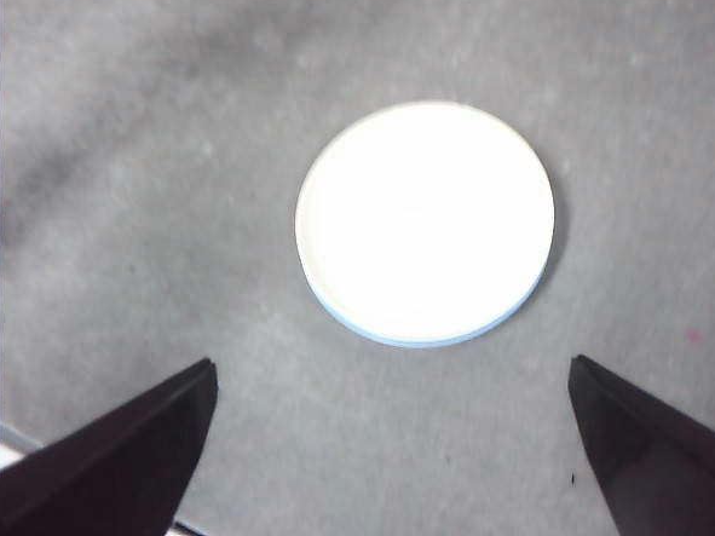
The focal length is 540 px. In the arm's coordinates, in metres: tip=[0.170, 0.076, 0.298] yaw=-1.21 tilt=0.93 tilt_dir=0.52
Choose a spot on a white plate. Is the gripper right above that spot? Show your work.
White plate: pixel (426, 220)
Going straight down, the gripper lands at: (475, 505)
Offset right in the picture: about -0.025 m
Offset up in the picture: about 0.217 m
Picture right, in the arm's axes = (cos(yaw), sin(yaw)) = (cos(-1.21), sin(-1.21)) = (0.353, -0.936)
Picture up, in the arm's axes = (-sin(yaw), cos(yaw)) = (0.936, 0.353)
Move = offset right * picture right + offset up * picture up = -0.025 * (0.353, -0.936) + 0.217 * (0.936, 0.353) = (0.194, 0.100) m
New position = tip + move = (0.170, 0.076) + (0.194, 0.100) = (0.364, 0.176) m
Length of the move = sqrt(0.194^2 + 0.100^2) = 0.218 m
Lined up (within 0.02 m)? 0.218 >= 0.02, so no
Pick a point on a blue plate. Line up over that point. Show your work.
Blue plate: pixel (396, 336)
Going straight down, the gripper lands at: (475, 505)
Offset right in the picture: about -0.050 m
Offset up in the picture: about 0.111 m
Picture right, in the arm's axes = (cos(yaw), sin(yaw)) = (cos(-1.21), sin(-1.21)) = (0.353, -0.936)
Picture up, in the arm's axes = (-sin(yaw), cos(yaw)) = (0.936, 0.353)
Move = offset right * picture right + offset up * picture up = -0.050 * (0.353, -0.936) + 0.111 * (0.936, 0.353) = (0.086, 0.086) m
New position = tip + move = (0.170, 0.076) + (0.086, 0.086) = (0.256, 0.162) m
Length of the move = sqrt(0.086^2 + 0.086^2) = 0.122 m
Lined up before the move (within 0.02 m)? 0.122 >= 0.02, so no
